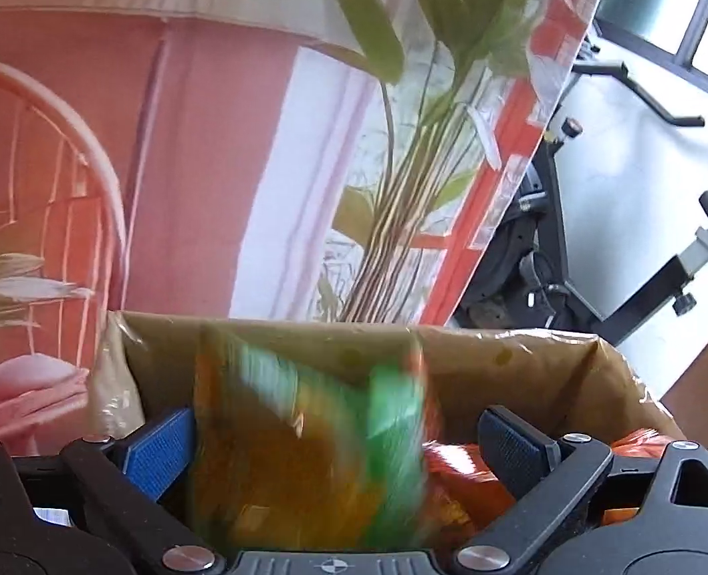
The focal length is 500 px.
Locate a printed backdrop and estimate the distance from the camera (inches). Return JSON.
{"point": [144, 108], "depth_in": 11.7}
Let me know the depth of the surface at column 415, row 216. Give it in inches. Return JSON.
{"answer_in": 20.9}
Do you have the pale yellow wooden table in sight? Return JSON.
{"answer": false}
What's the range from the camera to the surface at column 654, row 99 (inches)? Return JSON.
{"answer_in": 42.1}
